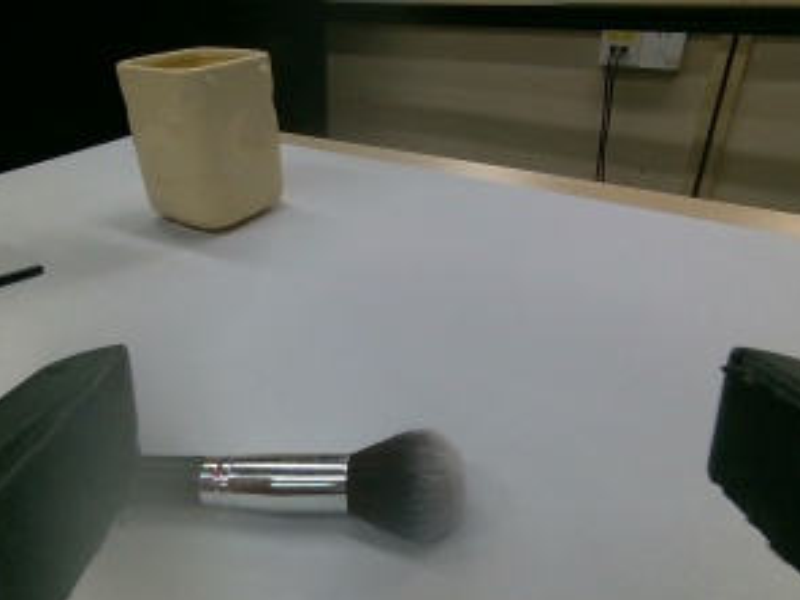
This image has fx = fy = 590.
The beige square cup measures ten centimetres across.
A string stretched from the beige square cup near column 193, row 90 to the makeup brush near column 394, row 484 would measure twenty-nine centimetres.
